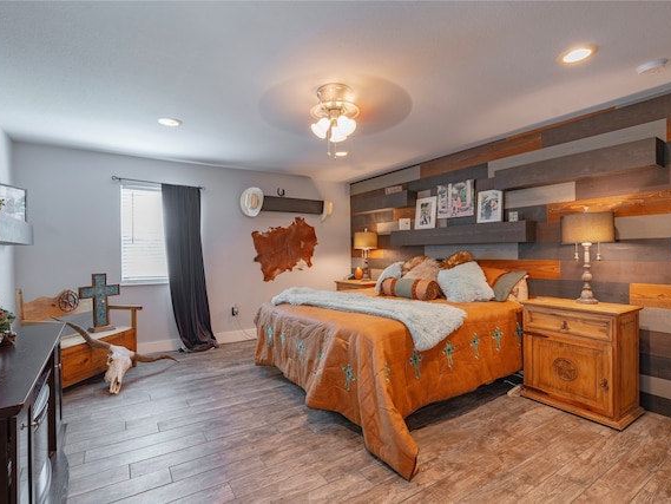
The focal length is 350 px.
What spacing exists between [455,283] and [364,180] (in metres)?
2.69

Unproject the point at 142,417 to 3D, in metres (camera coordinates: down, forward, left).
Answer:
(1.22, 2.53, 1.44)

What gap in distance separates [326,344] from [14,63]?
8.72 feet

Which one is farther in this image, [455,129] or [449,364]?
[455,129]

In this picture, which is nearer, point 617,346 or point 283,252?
point 617,346

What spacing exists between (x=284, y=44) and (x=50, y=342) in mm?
2016

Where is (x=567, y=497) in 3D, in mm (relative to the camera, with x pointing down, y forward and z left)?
(1189, 1711, -1124)

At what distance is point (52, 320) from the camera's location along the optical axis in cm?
325

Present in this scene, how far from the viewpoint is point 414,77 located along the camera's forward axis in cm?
233

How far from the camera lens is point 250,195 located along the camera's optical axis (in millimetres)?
4697

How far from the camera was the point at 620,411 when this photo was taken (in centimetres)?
243

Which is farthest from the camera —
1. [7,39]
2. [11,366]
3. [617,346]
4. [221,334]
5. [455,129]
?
[221,334]

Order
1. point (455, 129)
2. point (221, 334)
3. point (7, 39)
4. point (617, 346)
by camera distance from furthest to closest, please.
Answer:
point (221, 334) > point (455, 129) > point (617, 346) > point (7, 39)

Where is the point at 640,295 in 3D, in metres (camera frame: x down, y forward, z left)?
(0.33, 2.72, -2.33)

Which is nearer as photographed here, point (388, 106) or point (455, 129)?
point (388, 106)

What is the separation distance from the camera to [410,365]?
2.28m

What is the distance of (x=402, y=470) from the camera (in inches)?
72.4

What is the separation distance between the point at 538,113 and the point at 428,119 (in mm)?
907

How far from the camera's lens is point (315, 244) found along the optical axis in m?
5.43

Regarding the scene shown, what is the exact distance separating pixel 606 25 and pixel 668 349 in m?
2.27

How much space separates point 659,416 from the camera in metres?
2.58

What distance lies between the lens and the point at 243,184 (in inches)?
189

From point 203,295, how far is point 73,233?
1560mm
